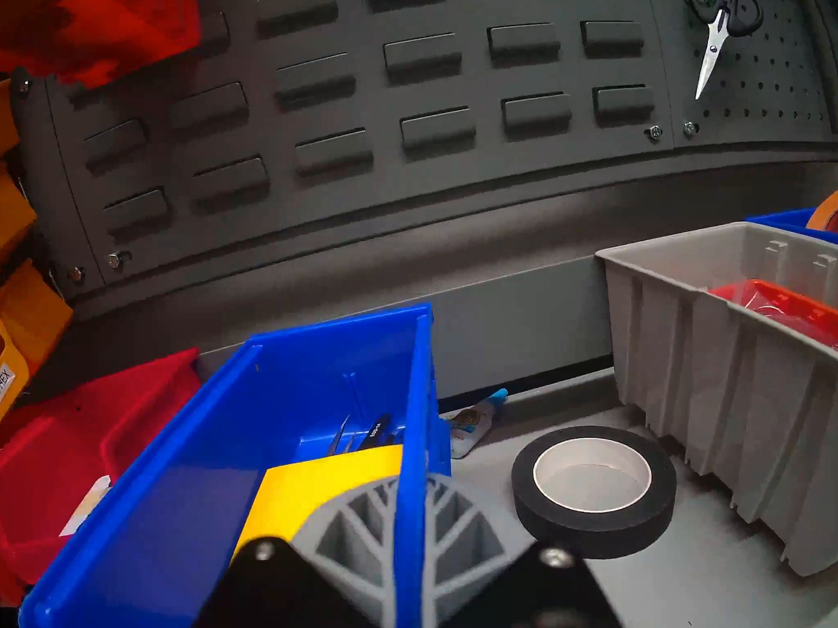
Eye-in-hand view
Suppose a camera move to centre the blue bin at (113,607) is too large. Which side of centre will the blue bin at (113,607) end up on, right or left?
right
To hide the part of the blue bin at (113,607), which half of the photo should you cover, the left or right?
left
